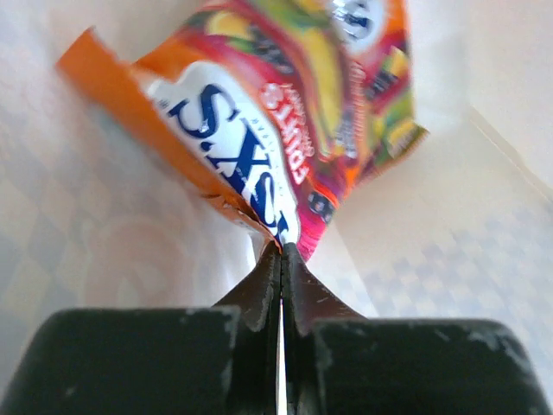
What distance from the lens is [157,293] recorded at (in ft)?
0.539

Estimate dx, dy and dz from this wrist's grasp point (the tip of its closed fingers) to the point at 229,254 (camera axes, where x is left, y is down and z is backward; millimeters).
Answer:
(33, 10, -60)

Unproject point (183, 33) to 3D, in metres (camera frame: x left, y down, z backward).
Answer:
(0.036, -0.065, -0.125)

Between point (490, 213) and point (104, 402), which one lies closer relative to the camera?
point (104, 402)

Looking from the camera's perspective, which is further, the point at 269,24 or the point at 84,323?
the point at 269,24

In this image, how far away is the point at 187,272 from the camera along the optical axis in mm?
181

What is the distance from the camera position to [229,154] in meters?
0.126

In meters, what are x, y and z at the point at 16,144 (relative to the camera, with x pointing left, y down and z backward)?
(0.091, -0.022, -0.115)

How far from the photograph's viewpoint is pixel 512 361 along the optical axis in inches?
1.22

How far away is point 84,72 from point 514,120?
0.987 feet

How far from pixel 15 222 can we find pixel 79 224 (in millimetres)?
21

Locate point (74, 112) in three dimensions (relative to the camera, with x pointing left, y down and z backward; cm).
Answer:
(8.1, -3.7, -13.1)

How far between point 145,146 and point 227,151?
55 mm

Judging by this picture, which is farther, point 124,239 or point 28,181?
point 124,239

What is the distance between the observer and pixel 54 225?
12.5cm

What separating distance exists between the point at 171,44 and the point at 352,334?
0.123m

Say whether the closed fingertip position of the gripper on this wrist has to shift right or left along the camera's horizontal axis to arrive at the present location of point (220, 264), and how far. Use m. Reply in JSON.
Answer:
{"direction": "left", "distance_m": 0.037}

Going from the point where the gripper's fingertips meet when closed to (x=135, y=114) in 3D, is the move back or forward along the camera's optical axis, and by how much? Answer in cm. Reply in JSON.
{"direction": "back", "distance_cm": 2.4}

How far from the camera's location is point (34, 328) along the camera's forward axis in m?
0.120

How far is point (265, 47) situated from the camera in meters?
0.135

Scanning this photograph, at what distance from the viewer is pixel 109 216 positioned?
5.65 inches

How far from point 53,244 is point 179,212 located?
0.061m

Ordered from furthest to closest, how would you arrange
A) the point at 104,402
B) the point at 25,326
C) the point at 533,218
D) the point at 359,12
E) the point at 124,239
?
the point at 533,218
the point at 359,12
the point at 124,239
the point at 25,326
the point at 104,402

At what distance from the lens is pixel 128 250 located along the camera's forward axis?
0.151 metres

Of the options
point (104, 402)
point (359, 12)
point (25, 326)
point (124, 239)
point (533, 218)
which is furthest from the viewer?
point (533, 218)

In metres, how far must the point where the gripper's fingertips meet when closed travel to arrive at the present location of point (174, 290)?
0.065

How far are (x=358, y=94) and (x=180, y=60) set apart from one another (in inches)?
4.19
